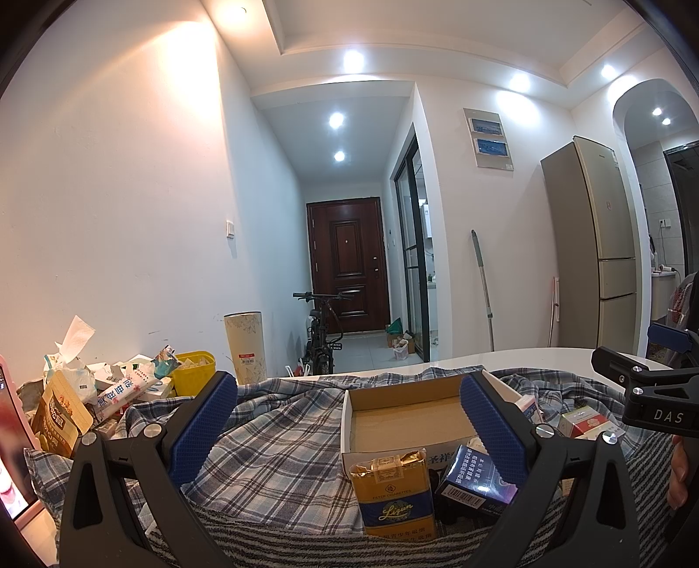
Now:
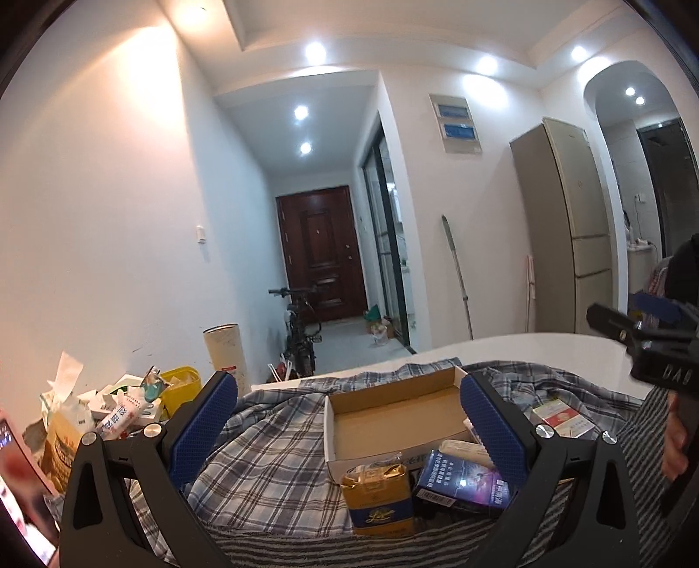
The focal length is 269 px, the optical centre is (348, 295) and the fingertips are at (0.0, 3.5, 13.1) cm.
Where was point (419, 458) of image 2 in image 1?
[443, 458]
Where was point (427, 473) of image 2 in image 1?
[455, 468]
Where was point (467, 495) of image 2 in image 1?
[498, 495]
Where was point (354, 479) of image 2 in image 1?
[367, 467]
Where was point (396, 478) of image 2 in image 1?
[414, 464]
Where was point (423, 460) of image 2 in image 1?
[449, 458]
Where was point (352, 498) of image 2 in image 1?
[363, 489]
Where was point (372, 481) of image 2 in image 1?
[387, 468]
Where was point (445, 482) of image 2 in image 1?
[475, 479]
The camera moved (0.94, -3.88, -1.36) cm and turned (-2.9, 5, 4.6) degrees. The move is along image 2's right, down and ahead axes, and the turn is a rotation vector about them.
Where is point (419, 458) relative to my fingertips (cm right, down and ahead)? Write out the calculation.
In image 1: (443, 458)
Lens distortion: too large to triangulate
Depth by eye ≈ 26.9 cm
Right of the camera ≈ 8.4 cm
Down from the camera ≈ 19.5 cm
From the fingertips = (right, down, depth) − fingertips = (8.4, 19.5, 26.9) − (0.0, 3.5, 13.1) = (8.4, 16.0, 13.8) cm
If I closed now, would that point be between the fingertips? no
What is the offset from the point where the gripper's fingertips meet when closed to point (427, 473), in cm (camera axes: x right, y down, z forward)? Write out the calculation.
In image 1: (455, 468)
Lens distortion: too large to triangulate
Depth by eye ≈ 19.7 cm
Right of the camera ≈ 7.1 cm
Down from the camera ≈ 16.1 cm
From the fingertips = (right, down, depth) − fingertips = (7.1, 16.1, 19.7) − (0.0, 3.5, 13.1) = (7.1, 12.6, 6.6) cm
If I closed now, would that point be between the fingertips? no
